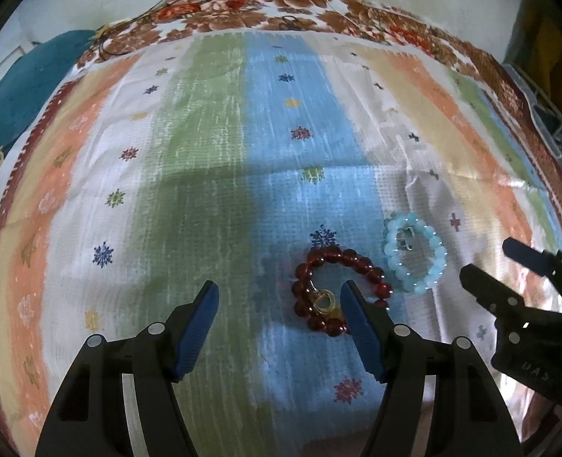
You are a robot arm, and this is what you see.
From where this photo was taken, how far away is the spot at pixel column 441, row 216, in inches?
About 7.3 inches
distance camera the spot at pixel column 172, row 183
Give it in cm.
About 18.6 centimeters
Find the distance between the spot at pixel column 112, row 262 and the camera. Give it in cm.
About 14.9 centimeters
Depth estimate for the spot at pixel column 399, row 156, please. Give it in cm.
About 21.2 centimeters
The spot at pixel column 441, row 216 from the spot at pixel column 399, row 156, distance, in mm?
About 77 millimeters
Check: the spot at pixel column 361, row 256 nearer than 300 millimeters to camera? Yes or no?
Yes
